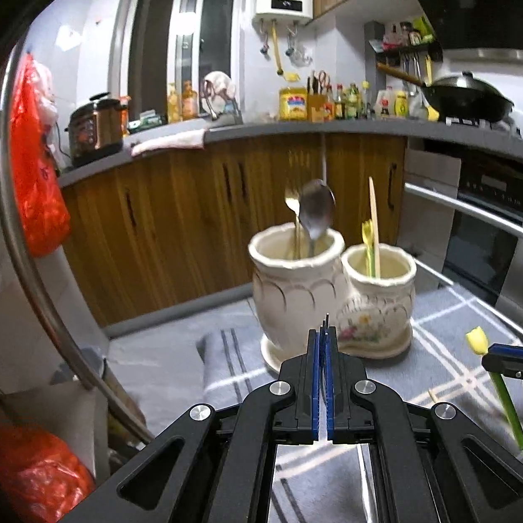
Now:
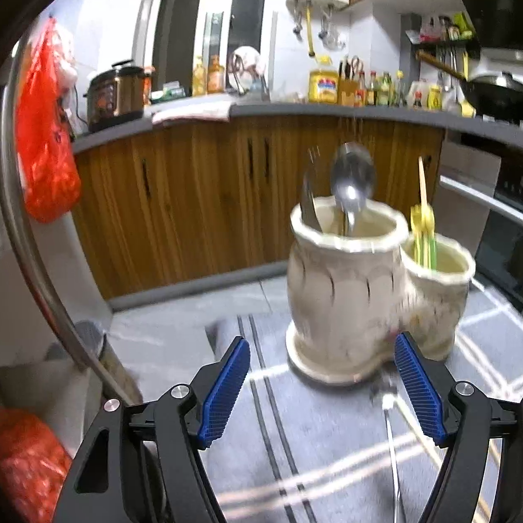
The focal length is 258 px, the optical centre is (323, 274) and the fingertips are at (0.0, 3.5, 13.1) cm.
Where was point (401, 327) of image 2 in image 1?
[351, 327]
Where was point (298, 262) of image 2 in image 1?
[257, 281]
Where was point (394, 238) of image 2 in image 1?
[331, 254]
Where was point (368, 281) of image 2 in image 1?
[311, 292]
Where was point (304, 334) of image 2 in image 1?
[273, 341]
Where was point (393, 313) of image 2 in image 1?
[340, 316]
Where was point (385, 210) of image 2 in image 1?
[329, 231]
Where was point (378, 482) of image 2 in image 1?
[345, 462]
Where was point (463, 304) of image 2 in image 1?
[408, 302]
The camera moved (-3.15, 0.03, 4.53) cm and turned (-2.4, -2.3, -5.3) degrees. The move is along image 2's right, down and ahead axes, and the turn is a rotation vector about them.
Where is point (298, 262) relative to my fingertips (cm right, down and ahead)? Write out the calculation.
In image 1: (257, 281)
Lens distortion: small
With the camera's turn undone = (257, 281) rotated by (2.4, 2.3, 5.3) degrees = (268, 265)
Disparity in x = 268 − 298 = -30 px
Pixels from centre = 268 − 323 = -55 px
Depth = (focal length × move right − pixels from centre × move ahead) ÷ disparity = (258 × (-3.15) − (-55) × 4.53) ÷ (-30) = (-812.7 − (-249.15)) ÷ (-30) = -563.55 ÷ (-30) = 18.8 cm
Right of the camera = (x − centre x) × depth ÷ focal length = (298 − 323) × 18.8 ÷ 258 = -1.8 cm
Down from the camera = (y − centre y) × depth ÷ focal length = (262 − 274) × 18.8 ÷ 258 = -0.9 cm
From the fingertips = (right, down, depth) − fingertips = (-1.8, -0.9, 18.8) − (0.0, 3.5, 13.1) = (-1.8, -4.4, 5.7) cm
If I closed now, would that point be between the fingertips? no
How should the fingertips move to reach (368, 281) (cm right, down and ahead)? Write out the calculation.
In image 1: (311, 292)
Lens distortion: small
With the camera's turn undone = (311, 292) rotated by (2.4, 2.3, 5.3) degrees = (320, 280)
Disparity in x = 320 − 368 = -48 px
Pixels from centre = 320 − 323 = -3 px
Depth = (focal length × move right − pixels from centre × move ahead) ÷ disparity = (258 × (-3.15) − (-3) × 4.53) ÷ (-48) = (-812.7 − (-13.59)) ÷ (-48) = -799.11 ÷ (-48) = 16.6 cm
Right of the camera = (x − centre x) × depth ÷ focal length = (368 − 323) × 16.6 ÷ 258 = 2.9 cm
Down from the camera = (y − centre y) × depth ÷ focal length = (281 − 274) × 16.6 ÷ 258 = 0.5 cm
From the fingertips = (right, down, depth) − fingertips = (2.9, 0.5, 16.6) − (0.0, 3.5, 13.1) = (2.9, -3.0, 3.5) cm
If I closed now, would that point be between the fingertips? no
